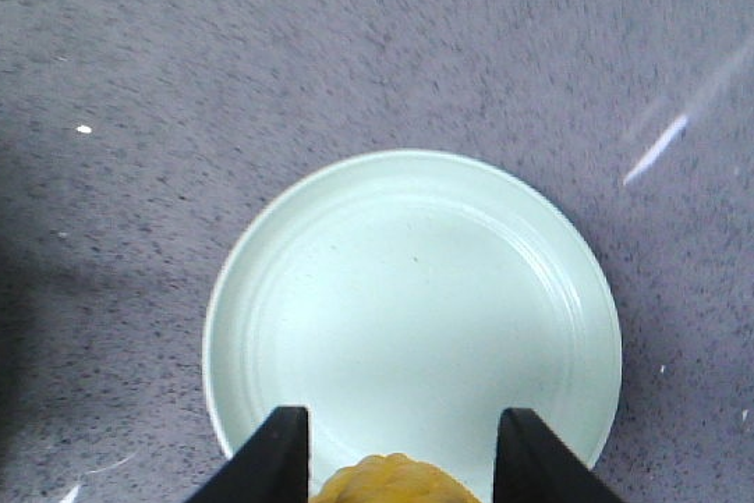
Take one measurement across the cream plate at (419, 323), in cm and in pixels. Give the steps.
Physical size ≈ 19.4 cm
Edge pixels: (210, 308), (618, 338)
Size in pixels = sqrt((618 - 210)^2 + (338 - 308)^2) = 409 px
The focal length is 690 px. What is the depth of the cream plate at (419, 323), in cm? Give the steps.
Depth = focal length * physical size / size in pixels = 690 * 19.4 / 409 = 32.7 cm
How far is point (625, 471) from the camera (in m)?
0.350
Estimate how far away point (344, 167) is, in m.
0.344
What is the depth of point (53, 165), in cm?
36.0
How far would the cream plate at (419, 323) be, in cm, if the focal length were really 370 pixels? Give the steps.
Depth = focal length * physical size / size in pixels = 370 * 19.4 / 409 = 17.6 cm
